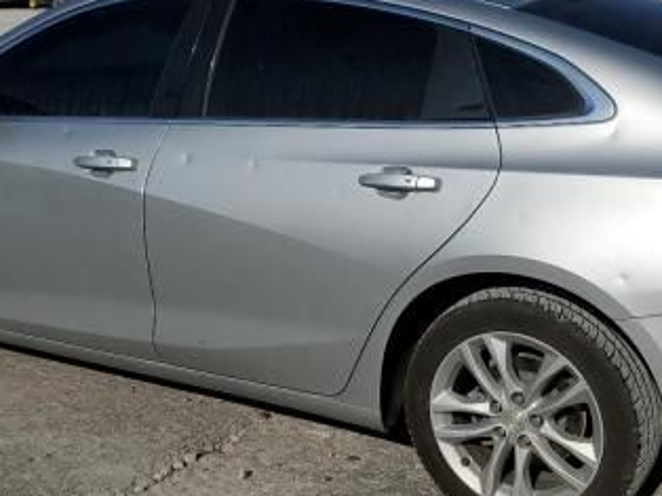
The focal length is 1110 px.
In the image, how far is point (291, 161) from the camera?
10.9 feet

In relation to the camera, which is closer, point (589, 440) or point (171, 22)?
point (589, 440)

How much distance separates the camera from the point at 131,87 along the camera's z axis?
3.79m

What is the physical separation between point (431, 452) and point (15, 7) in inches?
2059

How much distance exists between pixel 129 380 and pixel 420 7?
6.44 feet

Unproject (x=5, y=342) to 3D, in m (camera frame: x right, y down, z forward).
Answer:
(-1.22, 0.36, 4.26)

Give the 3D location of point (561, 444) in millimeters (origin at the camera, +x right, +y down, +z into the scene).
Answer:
(622, 529, 2947)

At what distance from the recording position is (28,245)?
3942 millimetres

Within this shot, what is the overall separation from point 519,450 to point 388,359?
474mm

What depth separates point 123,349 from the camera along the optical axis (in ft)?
12.5

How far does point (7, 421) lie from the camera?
4021 mm

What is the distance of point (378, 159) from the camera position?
3.14 metres

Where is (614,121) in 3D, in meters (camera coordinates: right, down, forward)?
(0.74, -0.33, 2.84)

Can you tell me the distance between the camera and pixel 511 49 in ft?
10.0

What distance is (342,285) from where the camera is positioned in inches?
126

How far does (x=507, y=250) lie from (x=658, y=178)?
1.41ft

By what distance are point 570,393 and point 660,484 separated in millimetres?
727

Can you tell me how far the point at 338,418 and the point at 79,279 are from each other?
1043 millimetres

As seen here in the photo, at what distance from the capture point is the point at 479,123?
3.03 metres

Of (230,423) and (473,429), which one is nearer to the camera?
(473,429)

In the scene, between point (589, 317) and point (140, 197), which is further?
point (140, 197)
